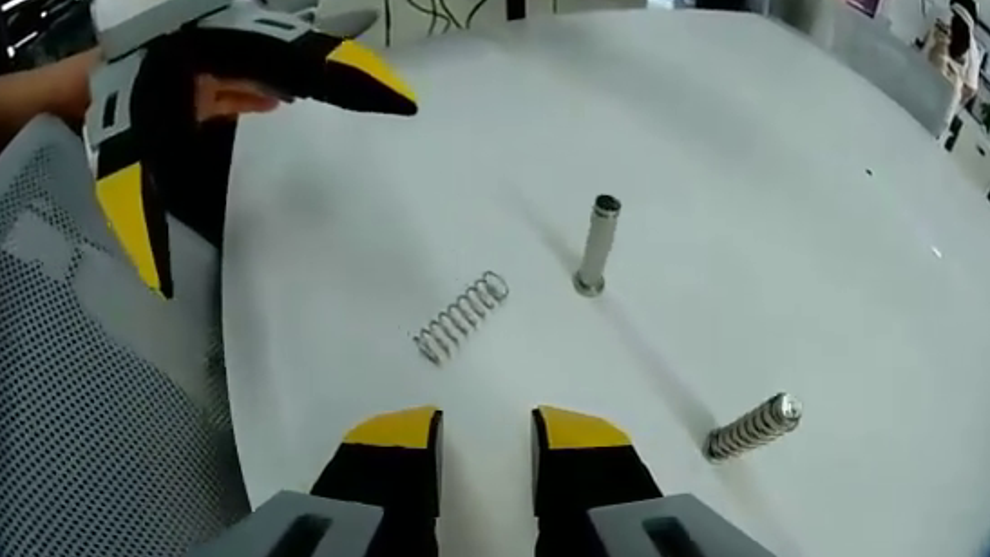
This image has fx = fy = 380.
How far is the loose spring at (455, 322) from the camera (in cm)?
19.5
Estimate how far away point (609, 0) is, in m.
3.559
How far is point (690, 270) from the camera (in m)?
0.194
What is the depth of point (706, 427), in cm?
13.6
